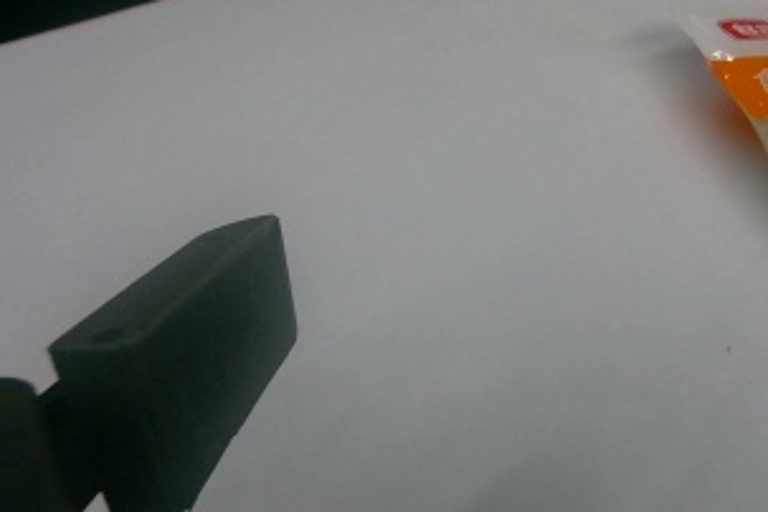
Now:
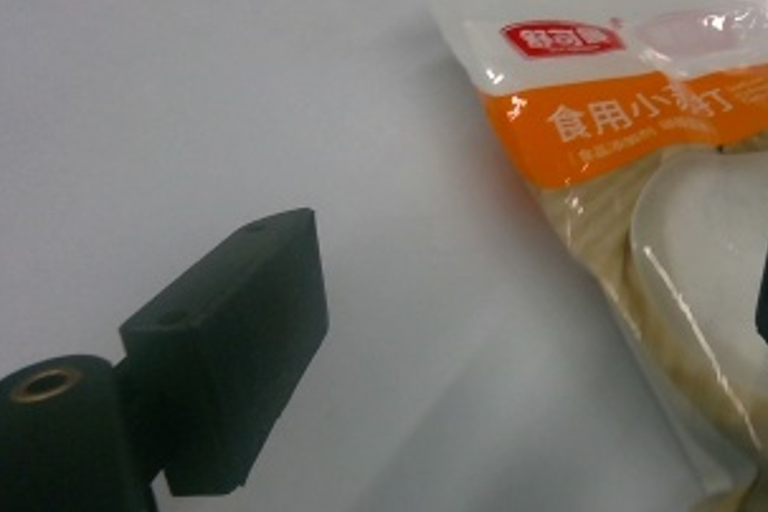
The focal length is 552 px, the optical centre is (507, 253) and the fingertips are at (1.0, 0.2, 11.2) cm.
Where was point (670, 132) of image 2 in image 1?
out of view
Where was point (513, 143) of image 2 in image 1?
[729, 89]
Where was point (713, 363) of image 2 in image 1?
out of view
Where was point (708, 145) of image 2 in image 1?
out of view
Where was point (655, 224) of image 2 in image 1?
out of view
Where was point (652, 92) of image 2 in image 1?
out of view
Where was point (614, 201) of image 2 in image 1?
out of view
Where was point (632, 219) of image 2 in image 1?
out of view
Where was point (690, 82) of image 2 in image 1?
out of view
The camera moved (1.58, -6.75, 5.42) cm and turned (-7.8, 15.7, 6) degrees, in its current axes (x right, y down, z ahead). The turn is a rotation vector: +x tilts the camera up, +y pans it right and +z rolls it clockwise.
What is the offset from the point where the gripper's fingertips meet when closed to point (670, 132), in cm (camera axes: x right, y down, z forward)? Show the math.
Same point in image 1: out of view, so can't triangulate
Estimated depth ≈ 17.8 cm
Right of the camera = (x − centre x) × depth ÷ focal length = (670 − 507) × 17.8 ÷ 552 = 5.3 cm
Down from the camera = (y − centre y) × depth ÷ focal length = (132 − 253) × 17.8 ÷ 552 = -3.9 cm
Offset = (right, down, depth) − fingertips = (5.3, -3.9, 17.8) − (1.0, 0.2, 11.2) = (4.3, -4.1, 6.6) cm
Is that point where the fingertips would close? no
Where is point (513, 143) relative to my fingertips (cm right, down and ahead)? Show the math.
Same point in image 1: (729, 89)
Lens distortion: small
Corrected for the turn = (729, 89) rotated by (7.8, -15.7, -6) degrees = (552, 2)
Shift in y = 2 − 143 = -141 px
Pixels from centre = 2 − 253 = -251 px
Depth = (focal length × move down − pixels from centre × move ahead) ÷ shift = (552 × (-6.75) − (-251) × 5.42) ÷ (-141) = (-3726 − (-1360.42)) ÷ (-141) = -2365.58 ÷ (-141) = 16.8 cm
Right of the camera = (x − centre x) × depth ÷ focal length = (513 − 507) × 16.8 ÷ 552 = 0.2 cm
Down from the camera = (y − centre y) × depth ÷ focal length = (143 − 253) × 16.8 ÷ 552 = -3.3 cm
Offset = (right, down, depth) − fingertips = (0.2, -3.3, 16.8) − (1.0, 0.2, 11.2) = (-0.8, -3.5, 5.6) cm
Is that point where the fingertips would close? no
